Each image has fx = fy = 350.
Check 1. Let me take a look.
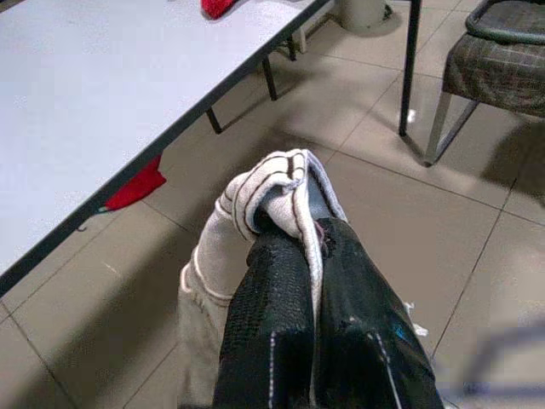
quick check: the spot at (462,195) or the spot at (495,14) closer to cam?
the spot at (495,14)

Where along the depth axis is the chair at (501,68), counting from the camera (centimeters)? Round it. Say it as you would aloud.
seventy-seven centimetres

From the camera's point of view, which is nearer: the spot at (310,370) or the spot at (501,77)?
the spot at (310,370)

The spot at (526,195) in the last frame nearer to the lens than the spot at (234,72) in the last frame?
no

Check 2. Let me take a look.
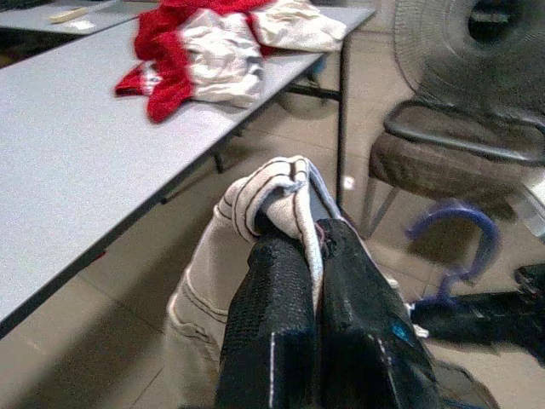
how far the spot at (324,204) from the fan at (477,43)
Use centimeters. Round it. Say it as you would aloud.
one hundred five centimetres

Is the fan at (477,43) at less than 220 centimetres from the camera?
yes

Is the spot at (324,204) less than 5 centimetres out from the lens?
no

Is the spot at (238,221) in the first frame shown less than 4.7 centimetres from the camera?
no

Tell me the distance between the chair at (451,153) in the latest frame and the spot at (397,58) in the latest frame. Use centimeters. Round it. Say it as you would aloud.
thirty-six centimetres

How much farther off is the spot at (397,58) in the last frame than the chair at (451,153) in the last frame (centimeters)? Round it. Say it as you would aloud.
sixteen centimetres

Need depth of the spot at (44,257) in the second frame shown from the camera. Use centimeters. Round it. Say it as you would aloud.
thirty-four centimetres

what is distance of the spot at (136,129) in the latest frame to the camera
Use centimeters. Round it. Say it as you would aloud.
fifty-two centimetres

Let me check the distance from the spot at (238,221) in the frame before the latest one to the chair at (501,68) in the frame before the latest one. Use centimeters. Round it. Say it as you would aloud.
ninety-one centimetres

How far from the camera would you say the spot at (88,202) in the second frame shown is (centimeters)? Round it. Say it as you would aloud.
forty centimetres

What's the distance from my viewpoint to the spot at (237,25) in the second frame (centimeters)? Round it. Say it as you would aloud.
sixty-five centimetres

